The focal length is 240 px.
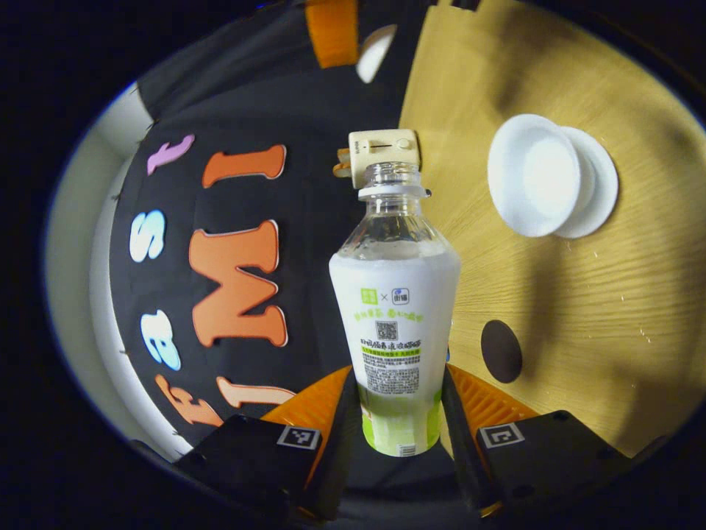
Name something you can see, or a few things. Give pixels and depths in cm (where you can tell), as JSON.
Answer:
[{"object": "teacup", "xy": [534, 175]}, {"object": "bottle", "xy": [394, 309], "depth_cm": 8.4}, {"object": "coaster", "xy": [501, 351]}, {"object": "table", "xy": [624, 295]}]

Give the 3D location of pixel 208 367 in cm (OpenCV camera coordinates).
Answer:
(-44.0, 32.7, 53.0)

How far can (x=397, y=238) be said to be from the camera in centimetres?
8.8

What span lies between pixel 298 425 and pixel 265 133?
0.742 m

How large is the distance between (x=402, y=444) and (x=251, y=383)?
1.876 ft

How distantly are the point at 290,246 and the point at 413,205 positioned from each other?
1.860ft

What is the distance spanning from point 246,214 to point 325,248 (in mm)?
260

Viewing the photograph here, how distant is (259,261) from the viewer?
1.943 feet

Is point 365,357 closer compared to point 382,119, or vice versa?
point 365,357

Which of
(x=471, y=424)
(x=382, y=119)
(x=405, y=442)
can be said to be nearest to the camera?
(x=471, y=424)

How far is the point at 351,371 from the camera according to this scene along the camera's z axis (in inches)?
5.02

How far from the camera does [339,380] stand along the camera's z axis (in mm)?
117

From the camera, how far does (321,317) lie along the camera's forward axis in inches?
22.71

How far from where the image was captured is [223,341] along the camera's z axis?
0.539 m

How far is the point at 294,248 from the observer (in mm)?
627

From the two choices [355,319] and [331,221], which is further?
[331,221]

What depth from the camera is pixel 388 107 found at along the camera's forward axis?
20.09 inches

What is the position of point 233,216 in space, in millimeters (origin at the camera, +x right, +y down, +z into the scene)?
(-354, -159, 611)
